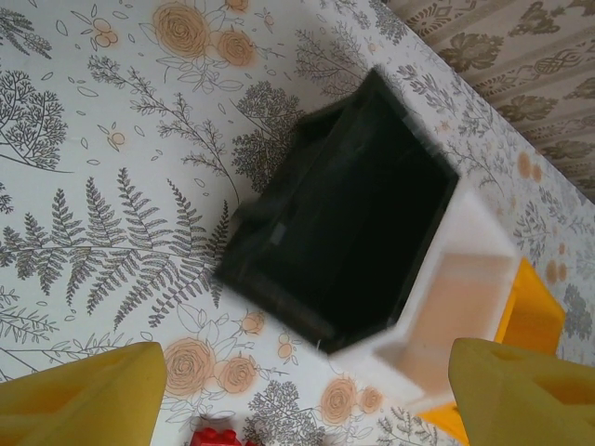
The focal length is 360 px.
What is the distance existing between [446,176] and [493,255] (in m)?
0.10

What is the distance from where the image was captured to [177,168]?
25.2 cm

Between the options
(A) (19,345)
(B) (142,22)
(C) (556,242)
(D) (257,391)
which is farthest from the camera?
(C) (556,242)

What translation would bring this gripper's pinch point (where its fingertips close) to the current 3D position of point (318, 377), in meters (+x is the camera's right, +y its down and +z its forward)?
(0.013, 0.099, 0.219)

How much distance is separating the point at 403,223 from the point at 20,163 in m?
0.25

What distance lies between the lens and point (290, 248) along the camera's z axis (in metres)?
0.29

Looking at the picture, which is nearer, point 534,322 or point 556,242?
point 534,322

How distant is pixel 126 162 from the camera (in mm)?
234

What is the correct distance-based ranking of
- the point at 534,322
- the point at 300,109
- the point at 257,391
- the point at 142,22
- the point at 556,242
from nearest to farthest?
1. the point at 142,22
2. the point at 257,391
3. the point at 300,109
4. the point at 534,322
5. the point at 556,242

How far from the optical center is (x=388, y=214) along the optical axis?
0.30 m

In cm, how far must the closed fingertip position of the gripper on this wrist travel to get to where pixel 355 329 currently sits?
17.3

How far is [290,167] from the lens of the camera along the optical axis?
286 millimetres

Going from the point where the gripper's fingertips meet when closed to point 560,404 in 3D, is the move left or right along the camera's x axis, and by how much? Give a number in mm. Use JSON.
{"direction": "right", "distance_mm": 42}

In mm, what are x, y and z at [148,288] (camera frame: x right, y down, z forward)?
(-101, 43, 239)

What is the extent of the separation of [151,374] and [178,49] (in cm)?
23.8

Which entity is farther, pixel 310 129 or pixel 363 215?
pixel 363 215

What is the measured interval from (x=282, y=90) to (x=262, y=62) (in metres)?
0.03

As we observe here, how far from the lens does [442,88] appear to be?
42.7 cm

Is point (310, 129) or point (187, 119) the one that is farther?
point (310, 129)

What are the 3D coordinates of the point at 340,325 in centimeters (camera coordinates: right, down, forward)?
(3.0, 7.6, 27.0)

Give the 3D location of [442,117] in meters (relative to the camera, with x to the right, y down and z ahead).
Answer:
(0.166, -0.125, 0.423)

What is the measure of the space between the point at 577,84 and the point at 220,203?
45.1 centimetres

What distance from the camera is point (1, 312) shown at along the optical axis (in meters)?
0.20

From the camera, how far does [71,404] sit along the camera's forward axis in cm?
6.3

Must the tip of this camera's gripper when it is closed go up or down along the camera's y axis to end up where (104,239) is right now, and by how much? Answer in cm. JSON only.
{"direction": "up", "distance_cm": 2.5}

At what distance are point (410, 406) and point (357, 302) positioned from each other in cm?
12.9

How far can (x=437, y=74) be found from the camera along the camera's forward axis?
1.384 feet
